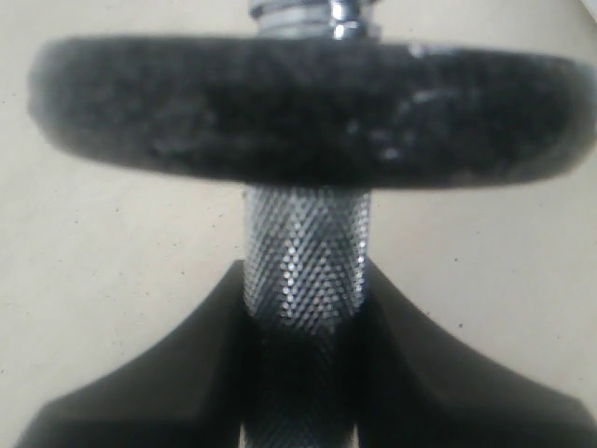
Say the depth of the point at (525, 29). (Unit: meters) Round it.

~0.24 m

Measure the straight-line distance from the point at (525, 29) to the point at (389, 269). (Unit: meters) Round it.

~0.14 m

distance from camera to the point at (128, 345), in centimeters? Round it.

~23 cm

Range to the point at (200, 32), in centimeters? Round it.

~29 cm

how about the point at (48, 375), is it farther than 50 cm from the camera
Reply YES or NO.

NO

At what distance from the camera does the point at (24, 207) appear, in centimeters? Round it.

~28 cm

